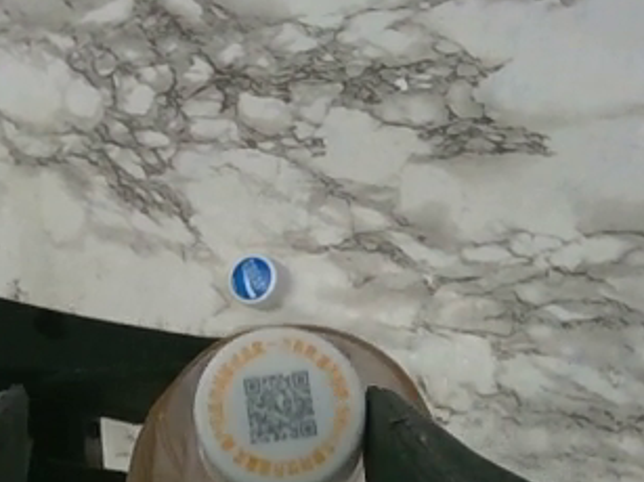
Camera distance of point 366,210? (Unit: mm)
468

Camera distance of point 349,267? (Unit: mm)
463

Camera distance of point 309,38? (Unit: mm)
506

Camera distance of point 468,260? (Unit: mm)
443

